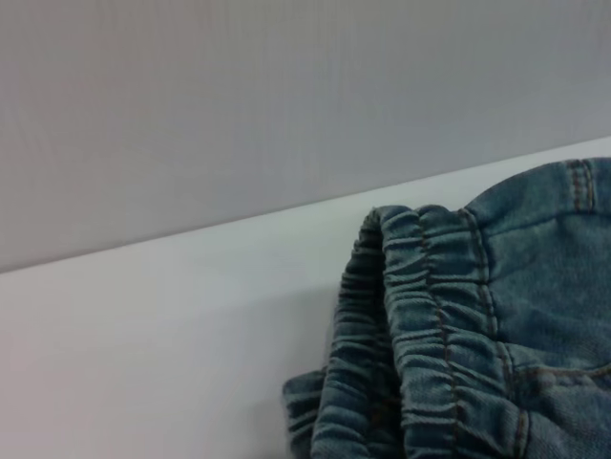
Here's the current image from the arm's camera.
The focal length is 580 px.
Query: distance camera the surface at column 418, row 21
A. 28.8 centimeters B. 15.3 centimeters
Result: A
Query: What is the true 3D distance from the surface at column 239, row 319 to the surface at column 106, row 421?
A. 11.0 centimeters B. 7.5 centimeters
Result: B
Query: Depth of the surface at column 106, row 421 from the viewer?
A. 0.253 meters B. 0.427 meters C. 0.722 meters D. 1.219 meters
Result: A
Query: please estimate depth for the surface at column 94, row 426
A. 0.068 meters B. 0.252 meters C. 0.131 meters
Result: B
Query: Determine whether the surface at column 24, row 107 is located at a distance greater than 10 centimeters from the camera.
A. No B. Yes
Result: B
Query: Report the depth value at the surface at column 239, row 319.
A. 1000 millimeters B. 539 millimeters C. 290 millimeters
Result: C
